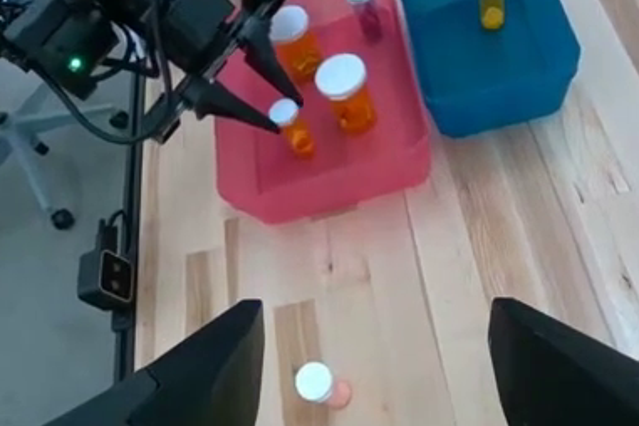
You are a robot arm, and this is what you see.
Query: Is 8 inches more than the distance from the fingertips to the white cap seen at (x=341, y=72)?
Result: No.
